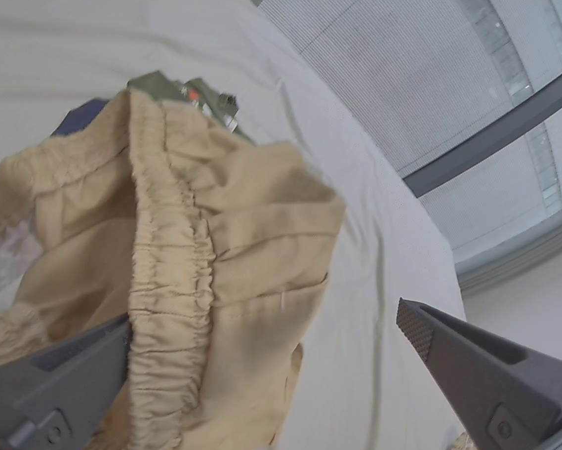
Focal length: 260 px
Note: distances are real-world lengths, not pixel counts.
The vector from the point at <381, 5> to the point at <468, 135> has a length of 90 cm.
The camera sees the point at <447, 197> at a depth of 148 cm.
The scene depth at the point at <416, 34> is 97 cm.
